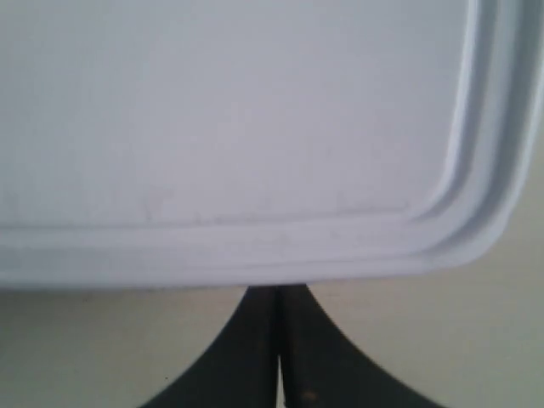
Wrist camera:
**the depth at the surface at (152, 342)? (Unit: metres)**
About 0.178 metres.

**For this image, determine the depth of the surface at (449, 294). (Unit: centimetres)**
About 16.6 centimetres.

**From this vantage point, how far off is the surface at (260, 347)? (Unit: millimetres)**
About 79 millimetres.

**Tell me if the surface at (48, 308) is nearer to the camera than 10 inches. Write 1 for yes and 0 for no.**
1

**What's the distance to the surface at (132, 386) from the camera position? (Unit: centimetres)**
About 18.4 centimetres.

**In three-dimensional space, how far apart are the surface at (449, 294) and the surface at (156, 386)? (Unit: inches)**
About 5.1 inches.

